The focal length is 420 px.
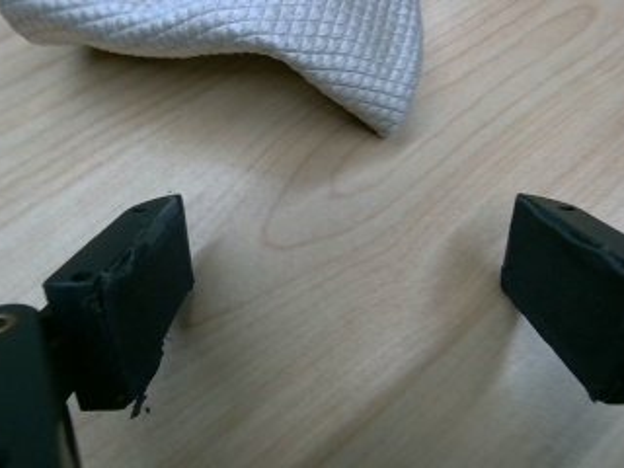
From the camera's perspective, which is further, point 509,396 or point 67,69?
point 67,69

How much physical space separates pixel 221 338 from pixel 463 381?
5.6 centimetres

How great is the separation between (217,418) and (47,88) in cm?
10.2

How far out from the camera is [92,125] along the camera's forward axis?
0.383 ft

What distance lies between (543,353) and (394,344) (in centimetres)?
3.4

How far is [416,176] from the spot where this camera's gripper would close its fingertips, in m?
0.024

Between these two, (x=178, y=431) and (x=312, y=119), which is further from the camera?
(x=312, y=119)

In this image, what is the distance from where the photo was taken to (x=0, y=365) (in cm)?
5.1

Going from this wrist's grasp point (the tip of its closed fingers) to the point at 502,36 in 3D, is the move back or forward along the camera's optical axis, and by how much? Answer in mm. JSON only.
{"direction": "forward", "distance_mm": 20}

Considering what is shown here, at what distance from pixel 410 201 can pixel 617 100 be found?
0.071 meters

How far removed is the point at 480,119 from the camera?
0.386 feet

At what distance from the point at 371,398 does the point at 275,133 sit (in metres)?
0.072

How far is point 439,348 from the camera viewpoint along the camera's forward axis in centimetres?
9.7

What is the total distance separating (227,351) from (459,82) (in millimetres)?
97

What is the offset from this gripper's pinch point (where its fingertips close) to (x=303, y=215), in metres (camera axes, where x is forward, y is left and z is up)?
(0.001, 0.009, 0.000)

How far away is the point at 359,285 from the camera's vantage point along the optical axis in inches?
4.02

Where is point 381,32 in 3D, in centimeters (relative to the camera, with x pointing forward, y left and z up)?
(10.4, -1.7, 5.0)

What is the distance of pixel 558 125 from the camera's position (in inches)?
4.61

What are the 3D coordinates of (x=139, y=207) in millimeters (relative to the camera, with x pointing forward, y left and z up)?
(86, 35, 5)

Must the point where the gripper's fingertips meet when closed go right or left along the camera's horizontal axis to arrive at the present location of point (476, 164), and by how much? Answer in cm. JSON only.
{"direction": "right", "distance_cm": 3.8}

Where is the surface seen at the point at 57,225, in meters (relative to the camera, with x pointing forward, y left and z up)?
(0.107, 0.064, 0.002)

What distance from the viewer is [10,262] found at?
0.104 metres

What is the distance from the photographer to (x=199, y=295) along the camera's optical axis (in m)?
0.101

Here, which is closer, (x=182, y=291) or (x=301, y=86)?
(x=182, y=291)

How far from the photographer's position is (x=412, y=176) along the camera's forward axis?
11.2 cm
